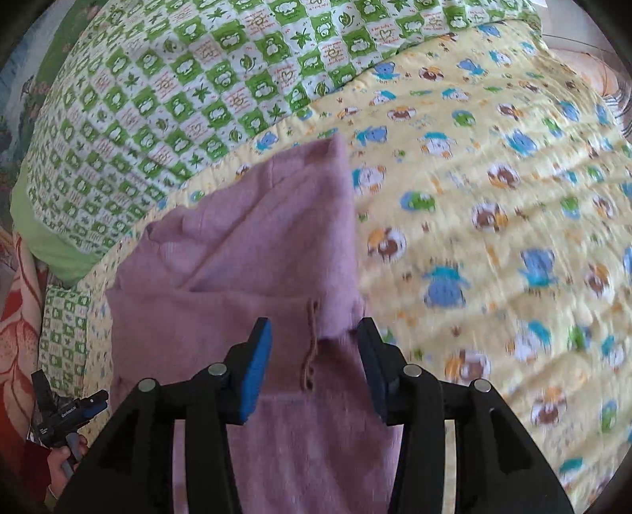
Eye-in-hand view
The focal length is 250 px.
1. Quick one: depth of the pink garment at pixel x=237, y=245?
246 millimetres
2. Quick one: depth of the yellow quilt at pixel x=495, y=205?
160 millimetres
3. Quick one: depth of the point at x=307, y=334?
161 millimetres
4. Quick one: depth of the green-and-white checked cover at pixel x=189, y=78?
245 millimetres
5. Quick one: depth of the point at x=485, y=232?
158 millimetres
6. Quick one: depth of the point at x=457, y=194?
179 millimetres
